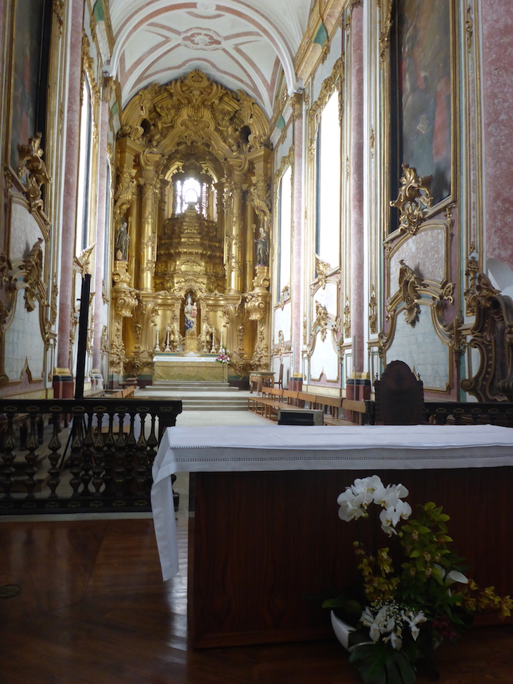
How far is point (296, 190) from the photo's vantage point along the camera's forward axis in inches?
615

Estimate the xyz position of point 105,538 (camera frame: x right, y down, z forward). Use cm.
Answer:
(-105, 135, 347)

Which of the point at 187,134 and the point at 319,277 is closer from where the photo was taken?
the point at 319,277

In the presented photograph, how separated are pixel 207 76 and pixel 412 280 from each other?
1623cm

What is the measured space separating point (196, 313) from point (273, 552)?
1819 centimetres

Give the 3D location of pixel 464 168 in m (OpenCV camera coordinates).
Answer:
(2.77, -2.31, 6.69)

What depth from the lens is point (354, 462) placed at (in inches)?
87.2

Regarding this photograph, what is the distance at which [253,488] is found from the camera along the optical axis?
7.20 feet

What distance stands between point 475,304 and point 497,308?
0.36 m

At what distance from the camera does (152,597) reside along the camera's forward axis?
2570mm

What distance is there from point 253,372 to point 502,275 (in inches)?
491

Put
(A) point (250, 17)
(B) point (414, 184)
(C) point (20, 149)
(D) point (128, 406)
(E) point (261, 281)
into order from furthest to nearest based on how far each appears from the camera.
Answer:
1. (E) point (261, 281)
2. (A) point (250, 17)
3. (B) point (414, 184)
4. (C) point (20, 149)
5. (D) point (128, 406)

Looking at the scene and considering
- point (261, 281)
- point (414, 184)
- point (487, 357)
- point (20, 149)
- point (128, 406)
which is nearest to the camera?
point (128, 406)

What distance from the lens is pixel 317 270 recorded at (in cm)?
1346

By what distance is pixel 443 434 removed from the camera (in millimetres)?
2711

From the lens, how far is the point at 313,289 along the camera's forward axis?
46.1ft

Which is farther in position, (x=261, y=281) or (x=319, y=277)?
(x=261, y=281)

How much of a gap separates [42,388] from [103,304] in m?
8.49

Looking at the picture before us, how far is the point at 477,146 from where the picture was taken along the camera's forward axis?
6301 mm

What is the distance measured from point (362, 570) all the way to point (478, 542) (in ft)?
2.21

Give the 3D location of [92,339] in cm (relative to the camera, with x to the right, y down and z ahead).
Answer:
(-450, -8, 1380)

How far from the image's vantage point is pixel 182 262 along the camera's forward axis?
20.6 meters

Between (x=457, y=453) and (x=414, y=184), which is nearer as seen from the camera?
(x=457, y=453)
